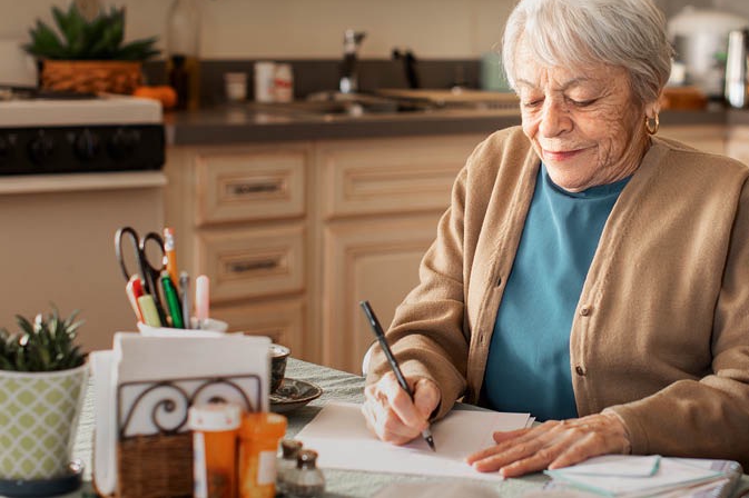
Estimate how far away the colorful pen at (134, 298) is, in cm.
123.1
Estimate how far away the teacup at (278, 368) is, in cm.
145.3
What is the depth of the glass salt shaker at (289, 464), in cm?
121.2
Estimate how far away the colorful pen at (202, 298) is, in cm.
124.6
